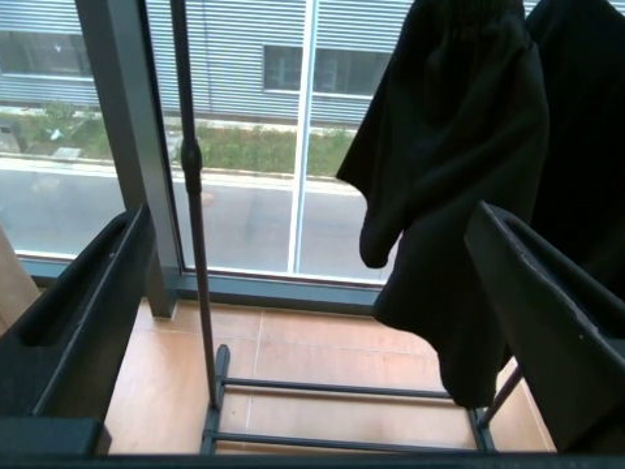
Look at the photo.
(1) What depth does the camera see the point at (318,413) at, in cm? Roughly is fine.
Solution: Approx. 128 centimetres.
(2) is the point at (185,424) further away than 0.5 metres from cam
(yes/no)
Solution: Yes.
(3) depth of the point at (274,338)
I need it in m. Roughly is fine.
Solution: Approx. 1.49 metres.
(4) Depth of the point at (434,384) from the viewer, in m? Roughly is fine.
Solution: Approx. 1.38 metres.
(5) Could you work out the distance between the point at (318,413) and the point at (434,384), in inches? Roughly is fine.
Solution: Approx. 15 inches.
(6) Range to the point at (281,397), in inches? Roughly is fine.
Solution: Approx. 52 inches.
